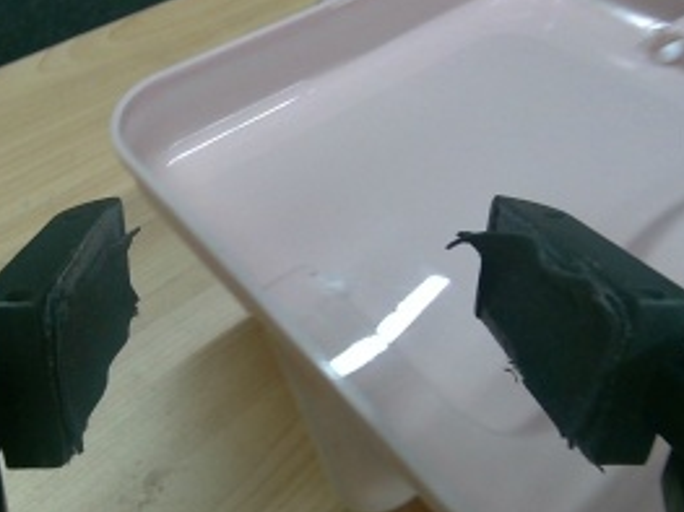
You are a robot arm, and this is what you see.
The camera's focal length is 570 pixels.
Along the camera's viewing axis, the spot at pixel <628, 380> is 8.0 centimeters out.
The z-distance from the camera to the spot at pixel <253, 505> is 19.9 centimeters.
Relative to the camera, the spot at pixel <469, 152> sits at a depth of 19.6 centimeters.
